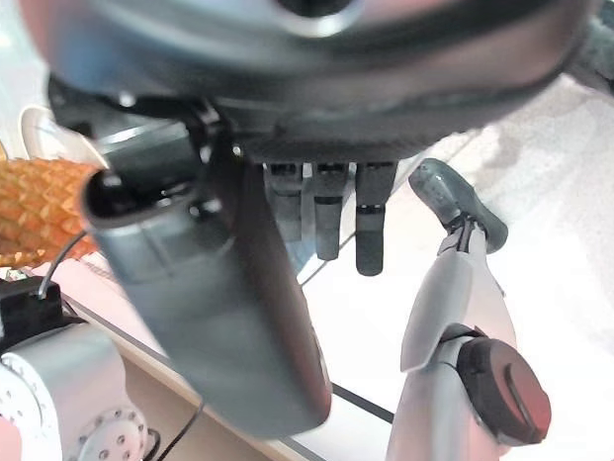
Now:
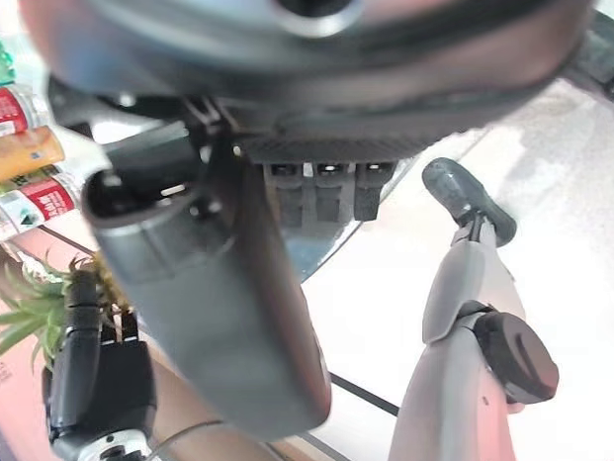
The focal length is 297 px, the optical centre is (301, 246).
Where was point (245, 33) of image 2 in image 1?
on the gripper
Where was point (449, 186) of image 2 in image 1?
[437, 189]
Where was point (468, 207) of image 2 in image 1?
[457, 212]
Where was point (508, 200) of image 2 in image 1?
[500, 203]
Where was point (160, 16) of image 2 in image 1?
on the gripper
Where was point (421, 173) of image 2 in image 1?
[410, 175]
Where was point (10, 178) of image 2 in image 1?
out of view
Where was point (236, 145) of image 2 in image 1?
on the gripper
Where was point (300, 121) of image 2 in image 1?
on the gripper
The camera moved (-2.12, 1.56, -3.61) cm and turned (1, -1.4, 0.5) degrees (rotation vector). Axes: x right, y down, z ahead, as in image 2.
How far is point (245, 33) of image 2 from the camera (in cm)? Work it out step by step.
Same point in image 1: it moves with the camera, so can't triangulate
Estimated depth ≈ 3.8 cm
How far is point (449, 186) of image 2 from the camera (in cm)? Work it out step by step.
Same point in image 1: (437, 189)
Lens distortion: small
Without the rotation = (437, 189) rotated by (-1, 1.4, -0.5) degrees = (445, 193)
Disparity in y = 193 - 186 = 7 px, too small to triangulate
Estimated depth ≈ 55.8 cm
